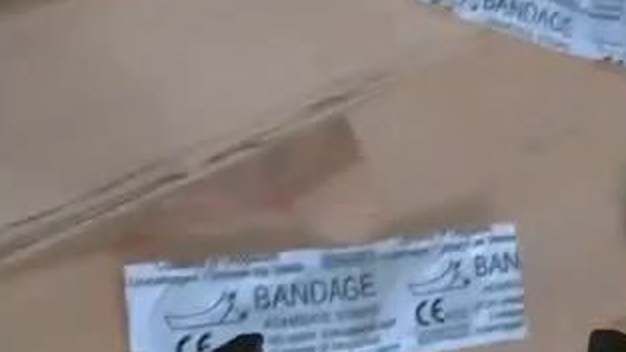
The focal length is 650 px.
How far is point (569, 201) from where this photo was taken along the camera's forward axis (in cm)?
16.3

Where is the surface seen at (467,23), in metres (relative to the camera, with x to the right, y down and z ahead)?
(0.039, -0.038, 0.164)

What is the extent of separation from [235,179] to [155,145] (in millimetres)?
17

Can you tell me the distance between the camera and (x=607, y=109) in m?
0.173

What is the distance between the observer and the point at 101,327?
0.125 metres

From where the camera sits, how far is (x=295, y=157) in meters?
0.144

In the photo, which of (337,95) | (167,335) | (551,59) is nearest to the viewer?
(167,335)

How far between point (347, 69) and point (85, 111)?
2.23 inches

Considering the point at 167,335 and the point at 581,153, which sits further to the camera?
the point at 581,153

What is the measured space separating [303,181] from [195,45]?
0.119ft

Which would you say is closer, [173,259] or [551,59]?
[173,259]

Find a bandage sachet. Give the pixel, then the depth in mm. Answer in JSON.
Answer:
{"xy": [323, 303], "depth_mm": 139}

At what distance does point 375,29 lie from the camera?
0.512 ft

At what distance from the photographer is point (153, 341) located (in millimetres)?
127

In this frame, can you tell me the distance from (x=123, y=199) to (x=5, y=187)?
0.068 feet

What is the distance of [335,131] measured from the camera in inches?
5.82

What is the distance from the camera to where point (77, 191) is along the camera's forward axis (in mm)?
129

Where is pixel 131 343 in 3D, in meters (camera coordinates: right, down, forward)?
(-0.035, 0.032, 0.126)
